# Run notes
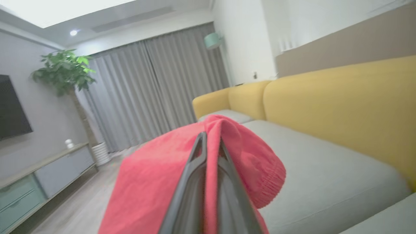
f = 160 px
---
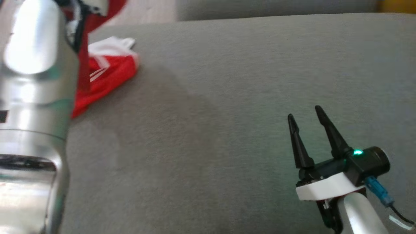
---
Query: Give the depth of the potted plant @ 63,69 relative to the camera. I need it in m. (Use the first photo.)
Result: It's 2.25 metres away.
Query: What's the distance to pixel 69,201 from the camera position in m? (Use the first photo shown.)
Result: About 1.71 metres from the camera.
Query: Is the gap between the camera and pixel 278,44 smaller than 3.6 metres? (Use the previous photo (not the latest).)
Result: yes
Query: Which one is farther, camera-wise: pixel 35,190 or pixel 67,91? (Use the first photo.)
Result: Looks like pixel 67,91.
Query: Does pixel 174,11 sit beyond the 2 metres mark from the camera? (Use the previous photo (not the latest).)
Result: yes
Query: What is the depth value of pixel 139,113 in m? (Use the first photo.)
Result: It's roughly 3.38 metres from the lens.
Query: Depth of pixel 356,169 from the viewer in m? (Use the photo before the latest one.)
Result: Approximately 0.56 metres.
